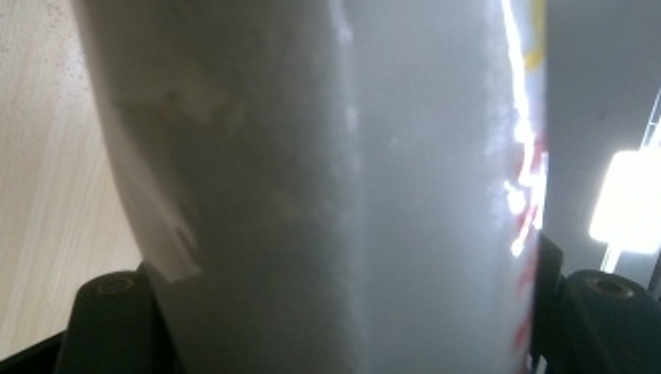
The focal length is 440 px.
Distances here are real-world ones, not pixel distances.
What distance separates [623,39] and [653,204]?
71.7 centimetres

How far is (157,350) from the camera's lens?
0.206 ft

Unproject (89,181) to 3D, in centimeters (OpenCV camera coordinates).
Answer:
(-15.5, -0.3, 26.7)

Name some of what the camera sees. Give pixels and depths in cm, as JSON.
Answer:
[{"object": "bag", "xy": [320, 179], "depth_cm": 5.2}]

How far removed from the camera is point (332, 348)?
0.190 feet

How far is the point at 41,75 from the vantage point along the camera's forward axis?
0.193 m

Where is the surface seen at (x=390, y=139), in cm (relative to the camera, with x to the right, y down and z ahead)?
(0.7, -0.6, 5.3)

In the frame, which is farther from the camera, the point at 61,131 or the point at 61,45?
the point at 61,131

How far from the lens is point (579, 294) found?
2.91 inches

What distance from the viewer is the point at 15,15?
0.168 metres

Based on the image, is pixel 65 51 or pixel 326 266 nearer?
pixel 326 266

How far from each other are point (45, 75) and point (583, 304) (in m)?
0.228

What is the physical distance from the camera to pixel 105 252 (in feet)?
1.061

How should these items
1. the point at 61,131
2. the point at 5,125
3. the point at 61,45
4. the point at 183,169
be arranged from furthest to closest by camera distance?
the point at 61,131 → the point at 61,45 → the point at 5,125 → the point at 183,169

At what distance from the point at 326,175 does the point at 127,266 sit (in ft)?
1.236

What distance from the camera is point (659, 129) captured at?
5.804ft

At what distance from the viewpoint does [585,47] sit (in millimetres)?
2114

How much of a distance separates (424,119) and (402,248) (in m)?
0.017
